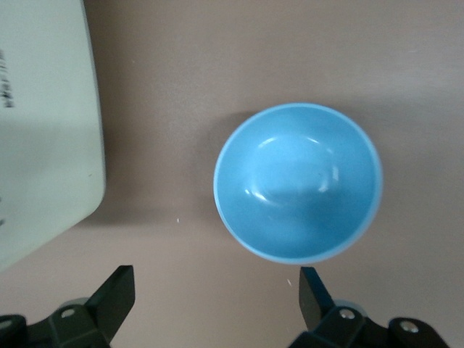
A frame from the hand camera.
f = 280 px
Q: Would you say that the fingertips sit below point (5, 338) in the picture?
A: No.
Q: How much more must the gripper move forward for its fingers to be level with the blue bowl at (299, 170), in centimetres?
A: Along where the gripper points, the separation between its tips and the blue bowl at (299, 170) is 10.6 cm.
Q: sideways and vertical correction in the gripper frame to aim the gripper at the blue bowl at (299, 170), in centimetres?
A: The alignment correction needed for the blue bowl at (299, 170) in the end effector's frame is 7.1 cm right and 5.9 cm up.
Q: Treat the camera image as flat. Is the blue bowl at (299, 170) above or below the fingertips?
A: In the camera image, the blue bowl at (299, 170) is above the fingertips.
